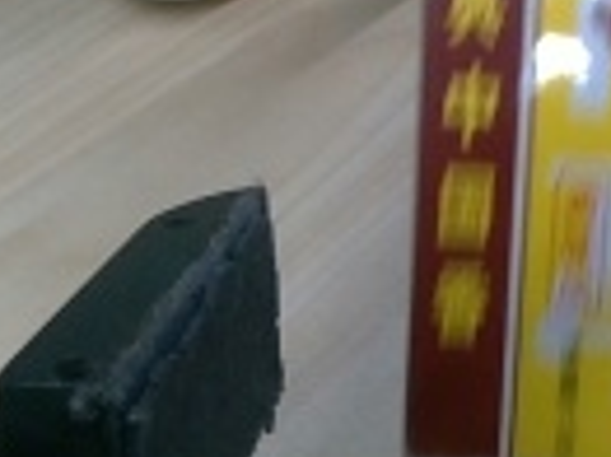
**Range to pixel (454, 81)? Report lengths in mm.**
around 113mm

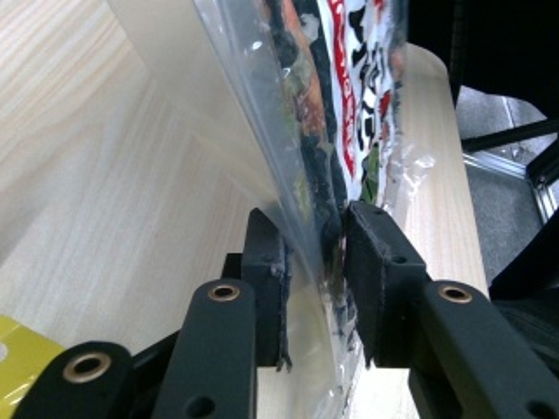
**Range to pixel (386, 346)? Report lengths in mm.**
around 75mm

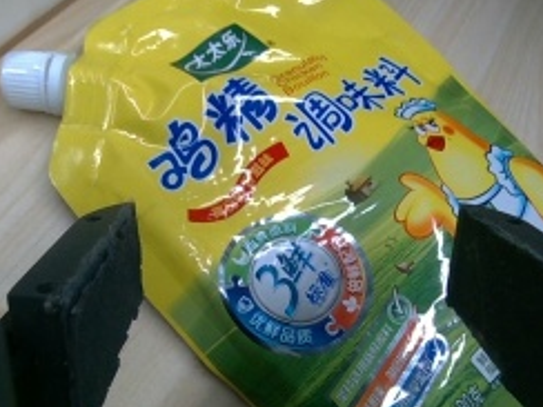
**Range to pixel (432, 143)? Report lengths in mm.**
around 164mm

